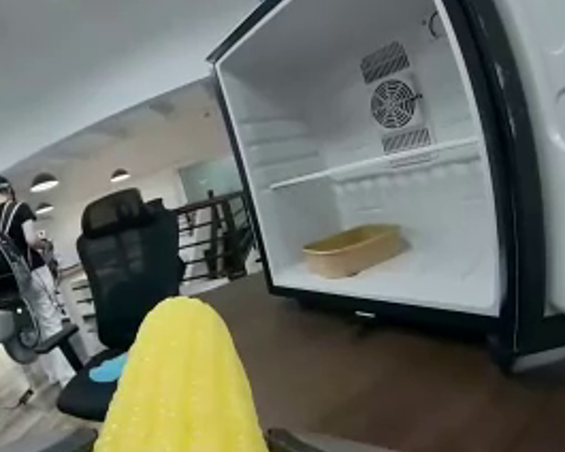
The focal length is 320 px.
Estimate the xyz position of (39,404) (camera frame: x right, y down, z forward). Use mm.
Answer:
(-1916, 1465, 1869)

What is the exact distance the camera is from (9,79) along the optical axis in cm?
264.3

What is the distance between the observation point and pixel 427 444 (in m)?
0.241

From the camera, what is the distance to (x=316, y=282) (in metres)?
0.555

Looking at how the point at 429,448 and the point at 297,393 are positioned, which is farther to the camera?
the point at 297,393

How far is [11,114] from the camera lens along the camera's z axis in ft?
8.987

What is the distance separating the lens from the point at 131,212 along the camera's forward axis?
1.306 m

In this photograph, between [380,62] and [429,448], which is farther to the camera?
[380,62]

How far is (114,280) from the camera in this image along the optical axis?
130.4 centimetres

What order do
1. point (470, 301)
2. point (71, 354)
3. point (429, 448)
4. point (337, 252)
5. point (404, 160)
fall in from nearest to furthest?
point (429, 448) < point (470, 301) < point (337, 252) < point (404, 160) < point (71, 354)

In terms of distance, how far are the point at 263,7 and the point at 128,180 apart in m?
4.123

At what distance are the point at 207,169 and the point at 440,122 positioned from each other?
4.380 metres

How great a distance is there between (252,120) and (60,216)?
4.556m

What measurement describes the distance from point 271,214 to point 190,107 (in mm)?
4171

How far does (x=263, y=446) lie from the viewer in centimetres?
9.4

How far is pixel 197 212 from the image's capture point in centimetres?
357.1

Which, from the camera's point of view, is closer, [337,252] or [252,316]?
[337,252]

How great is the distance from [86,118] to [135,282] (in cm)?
250.7

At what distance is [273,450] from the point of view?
0.094m

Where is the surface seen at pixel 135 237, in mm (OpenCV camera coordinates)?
(-643, 43, 1317)

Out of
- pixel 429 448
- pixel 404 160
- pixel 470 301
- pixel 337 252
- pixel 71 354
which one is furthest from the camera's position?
pixel 71 354

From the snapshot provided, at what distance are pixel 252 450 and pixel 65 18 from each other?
4.073 metres

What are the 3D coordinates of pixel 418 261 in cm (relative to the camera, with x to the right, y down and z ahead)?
(22.4, 5.3, 53.4)
